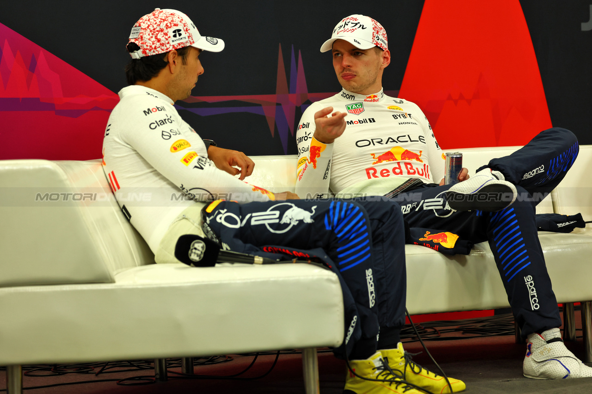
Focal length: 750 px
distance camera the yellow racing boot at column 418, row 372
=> 182 cm
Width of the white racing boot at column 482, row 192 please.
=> 10 cm
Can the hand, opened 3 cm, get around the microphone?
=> No
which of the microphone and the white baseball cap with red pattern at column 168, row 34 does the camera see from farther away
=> The white baseball cap with red pattern
